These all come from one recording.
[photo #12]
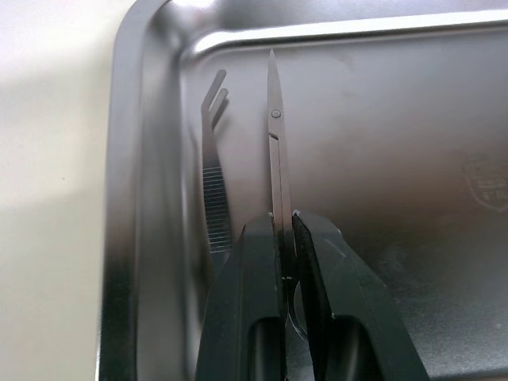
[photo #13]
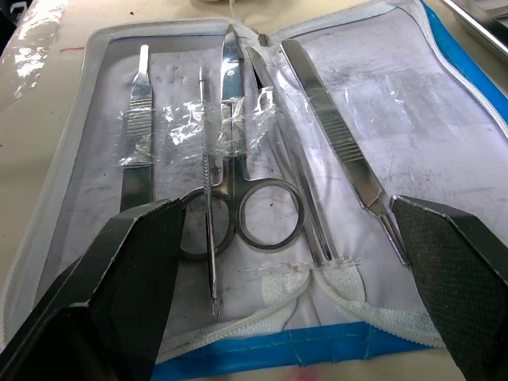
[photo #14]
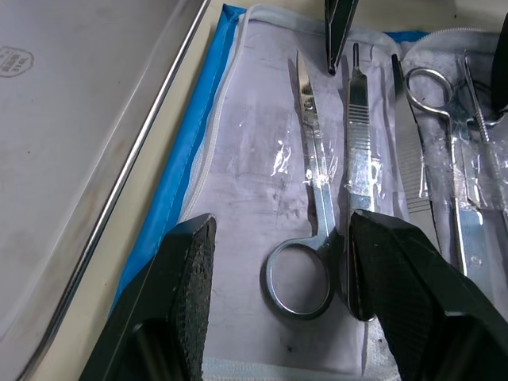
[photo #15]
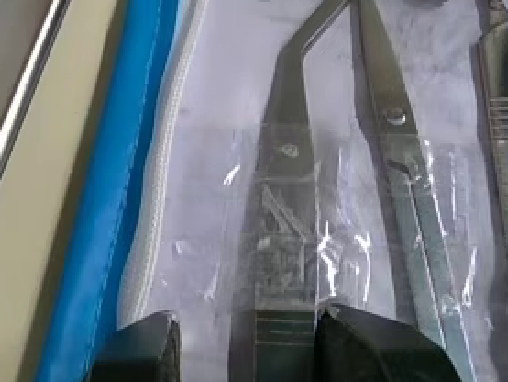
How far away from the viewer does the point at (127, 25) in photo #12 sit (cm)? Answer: around 12.9 cm
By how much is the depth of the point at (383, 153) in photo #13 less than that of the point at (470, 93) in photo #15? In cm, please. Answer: 2.1 cm
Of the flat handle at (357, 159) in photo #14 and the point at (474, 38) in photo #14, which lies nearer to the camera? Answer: the flat handle at (357, 159) in photo #14
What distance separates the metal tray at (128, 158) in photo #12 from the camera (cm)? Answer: around 10.4 cm
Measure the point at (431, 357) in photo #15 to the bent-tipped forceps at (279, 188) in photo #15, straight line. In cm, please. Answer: around 4.8 cm
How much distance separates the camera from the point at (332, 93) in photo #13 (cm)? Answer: around 13.6 cm
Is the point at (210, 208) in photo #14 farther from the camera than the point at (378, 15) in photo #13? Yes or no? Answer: no
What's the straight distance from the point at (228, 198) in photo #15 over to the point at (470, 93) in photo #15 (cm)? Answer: around 5.1 cm
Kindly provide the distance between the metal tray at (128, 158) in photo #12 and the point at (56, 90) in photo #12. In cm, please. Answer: around 9.6 cm
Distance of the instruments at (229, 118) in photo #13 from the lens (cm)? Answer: around 13.0 cm
